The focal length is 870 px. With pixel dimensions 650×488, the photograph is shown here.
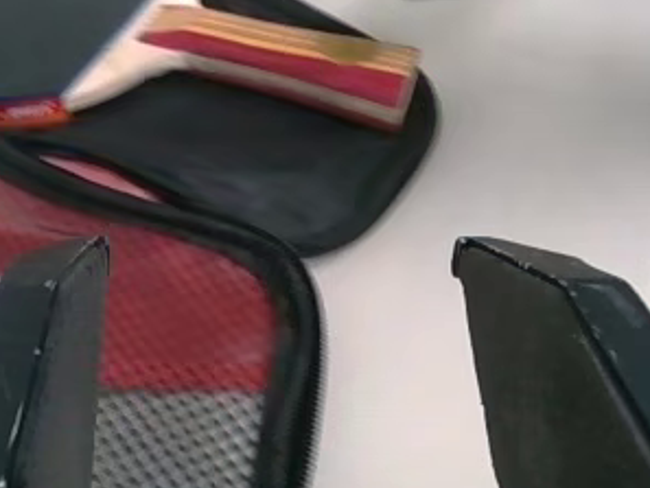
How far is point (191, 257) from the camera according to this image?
0.251 metres

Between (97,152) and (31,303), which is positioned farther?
(97,152)

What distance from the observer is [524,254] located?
9.8 cm

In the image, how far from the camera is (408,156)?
0.966 ft

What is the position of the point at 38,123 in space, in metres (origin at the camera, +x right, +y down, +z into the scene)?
(-0.096, -0.040, 0.278)

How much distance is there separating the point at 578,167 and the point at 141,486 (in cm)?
18.6

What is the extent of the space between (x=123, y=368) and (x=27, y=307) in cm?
15.9

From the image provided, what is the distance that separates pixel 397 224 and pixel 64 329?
21.1cm

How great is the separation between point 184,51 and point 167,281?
0.332 ft

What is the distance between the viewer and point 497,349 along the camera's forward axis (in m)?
0.100

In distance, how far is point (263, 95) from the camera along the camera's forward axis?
0.307 metres

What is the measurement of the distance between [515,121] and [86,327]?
259mm

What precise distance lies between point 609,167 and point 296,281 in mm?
130

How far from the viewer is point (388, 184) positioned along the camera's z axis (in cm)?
28.5

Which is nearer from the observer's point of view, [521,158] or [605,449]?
[605,449]

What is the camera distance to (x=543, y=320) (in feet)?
0.282

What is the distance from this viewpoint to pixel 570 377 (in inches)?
3.15

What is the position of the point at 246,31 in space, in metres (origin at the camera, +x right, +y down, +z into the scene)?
(-0.029, -0.077, 0.307)

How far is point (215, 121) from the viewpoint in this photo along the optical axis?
0.964 ft

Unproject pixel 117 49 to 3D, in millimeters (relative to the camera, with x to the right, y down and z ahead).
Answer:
(-76, -72, 308)

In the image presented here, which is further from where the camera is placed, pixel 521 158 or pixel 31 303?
pixel 521 158
